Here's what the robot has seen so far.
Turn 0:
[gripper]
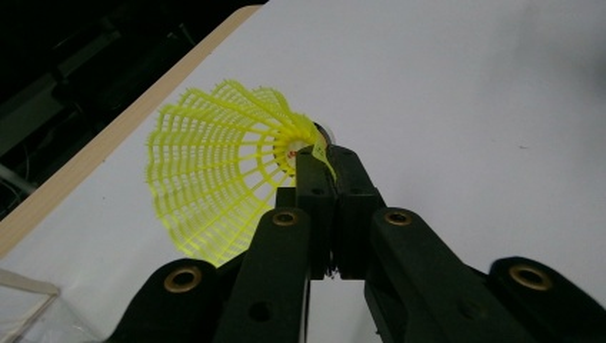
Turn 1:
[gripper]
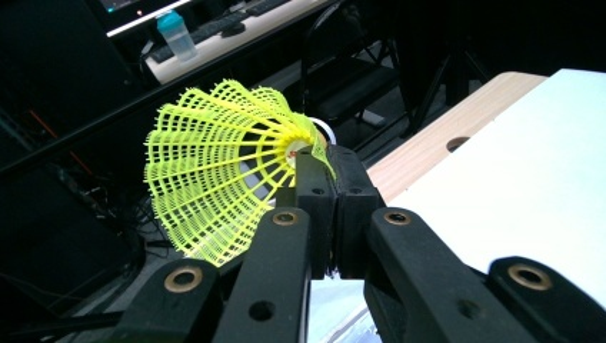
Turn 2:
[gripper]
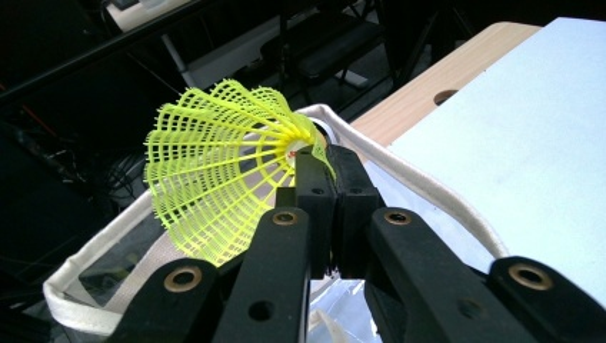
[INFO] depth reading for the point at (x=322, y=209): 9 centimetres
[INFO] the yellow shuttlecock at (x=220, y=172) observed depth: 16 centimetres
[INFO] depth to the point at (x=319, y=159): 12 centimetres
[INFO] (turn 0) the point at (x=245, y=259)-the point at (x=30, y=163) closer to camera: The point at (x=245, y=259)
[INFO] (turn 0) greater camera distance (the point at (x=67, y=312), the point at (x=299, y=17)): The point at (x=299, y=17)
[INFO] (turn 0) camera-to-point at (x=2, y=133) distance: 123 centimetres
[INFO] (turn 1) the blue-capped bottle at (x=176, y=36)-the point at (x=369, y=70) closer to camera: The blue-capped bottle at (x=176, y=36)
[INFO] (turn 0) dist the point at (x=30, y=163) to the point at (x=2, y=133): 37 centimetres
